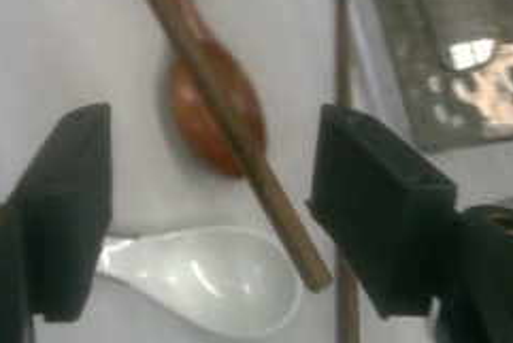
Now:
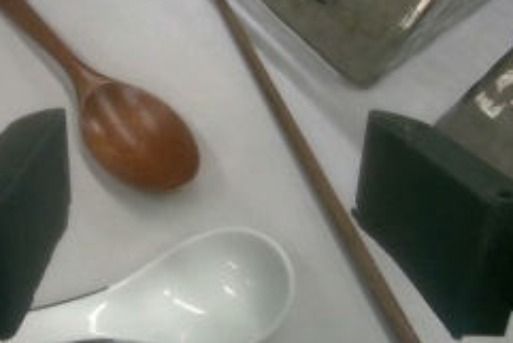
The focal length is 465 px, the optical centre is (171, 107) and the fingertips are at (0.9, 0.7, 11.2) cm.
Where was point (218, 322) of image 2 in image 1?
[227, 309]
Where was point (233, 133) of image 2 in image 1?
[296, 139]
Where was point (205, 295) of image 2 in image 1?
[224, 282]
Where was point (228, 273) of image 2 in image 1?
[250, 273]
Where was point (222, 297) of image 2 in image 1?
[238, 290]
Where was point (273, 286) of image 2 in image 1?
[281, 300]
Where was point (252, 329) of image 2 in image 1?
[251, 327]
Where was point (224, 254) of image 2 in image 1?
[251, 255]
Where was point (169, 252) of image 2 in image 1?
[203, 229]
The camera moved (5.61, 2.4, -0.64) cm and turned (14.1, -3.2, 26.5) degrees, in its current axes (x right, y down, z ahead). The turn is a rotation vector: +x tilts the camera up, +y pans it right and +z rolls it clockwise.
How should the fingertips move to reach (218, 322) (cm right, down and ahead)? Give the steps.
Match in image 1: (227, 309)
Lens distortion: small
Without the rotation = (227, 309) rotated by (-14.1, 3.2, -26.5) degrees = (390, 401)
Parallax in x = 390 - 218 = 172 px
Pixels from centre = 390 - 171 = 219 px
Depth = (focal length * move right - pixels from centre * move ahead) / parallax = (465 * 5.61 - 219 * (-0.64)) / 172 = (2608.65 - (-140.16)) / 172 = 2748.81 / 172 = 16.0 cm
Right of the camera = (x - centre x) * depth / focal length = (218 - 171) * 16.0 / 465 = 1.6 cm
Down from the camera = (y - centre y) * depth / focal length = (322 - 107) * 16.0 / 465 = 7.4 cm
Offset = (right, down, depth) - fingertips = (1.6, 7.4, 16.0) - (0.9, 0.7, 11.2) = (0.7, 6.7, 4.8) cm
If I closed now, would that point be between the fingertips? no
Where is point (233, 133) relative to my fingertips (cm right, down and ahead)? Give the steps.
Match in image 1: (296, 139)
Lens distortion: small
Without the rotation = (296, 139) rotated by (-14.1, 3.2, -26.5) degrees = (356, 186)
Parallax in x = 356 - 233 = 123 px
Pixels from centre = 356 - 171 = 185 px
Depth = (focal length * move right - pixels from centre * move ahead) / parallax = (465 * 5.61 - 185 * (-0.64)) / 123 = (2608.65 - (-118.4)) / 123 = 2727.05 / 123 = 22.2 cm
Right of the camera = (x - centre x) * depth / focal length = (233 - 171) * 22.2 / 465 = 3.0 cm
Down from the camera = (y - centre y) * depth / focal length = (133 - 107) * 22.2 / 465 = 1.2 cm
Offset = (right, down, depth) - fingertips = (3.0, 1.2, 22.2) - (0.9, 0.7, 11.2) = (2.1, 0.5, 11.0) cm
If I closed now, would that point be between the fingertips? no
